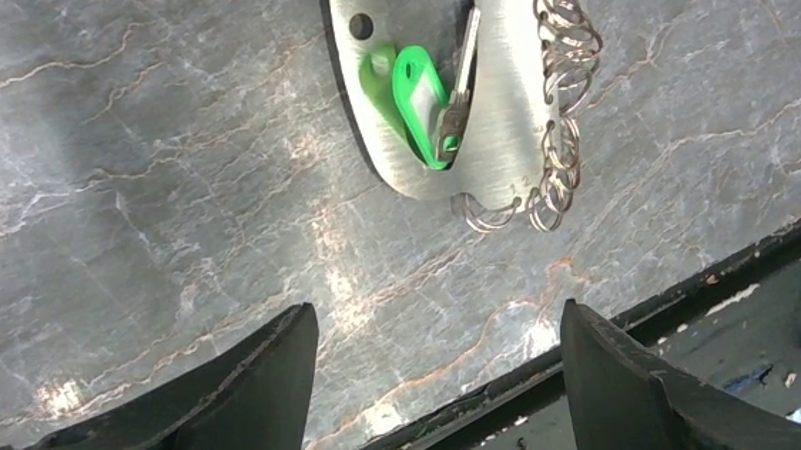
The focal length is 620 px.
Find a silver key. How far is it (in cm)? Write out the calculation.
Pixel: (455, 114)
Edges: (442, 159), (479, 10)
Apparent span = √((479 − 442)² + (159 − 10)²) = 154 px
Actual span ≈ 5.4 cm
Distance from the camera = focal length × actual span / apparent span = 620 × 5.4 / 154 = 21.7 cm
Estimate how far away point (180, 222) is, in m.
0.19
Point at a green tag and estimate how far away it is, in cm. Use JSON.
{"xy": [421, 97], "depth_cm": 20.0}
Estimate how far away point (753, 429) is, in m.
0.07
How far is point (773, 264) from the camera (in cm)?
35.7
